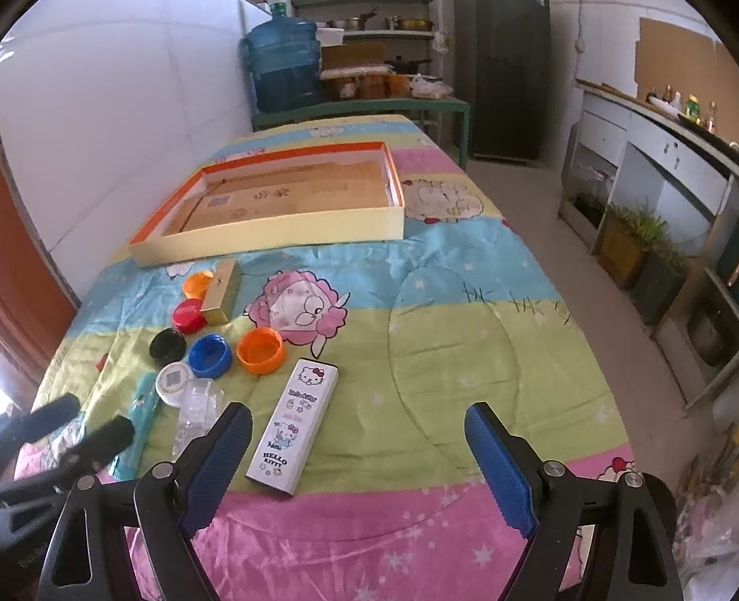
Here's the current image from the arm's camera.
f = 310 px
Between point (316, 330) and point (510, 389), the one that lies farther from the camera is point (316, 330).
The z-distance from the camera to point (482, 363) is 17.9 cm.
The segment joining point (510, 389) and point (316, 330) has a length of 13.1 cm.
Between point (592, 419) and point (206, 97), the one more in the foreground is point (592, 419).
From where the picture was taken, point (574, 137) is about 121.7 cm away.
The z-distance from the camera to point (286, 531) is 11.2 cm.
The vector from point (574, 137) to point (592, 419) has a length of 175.2 cm.
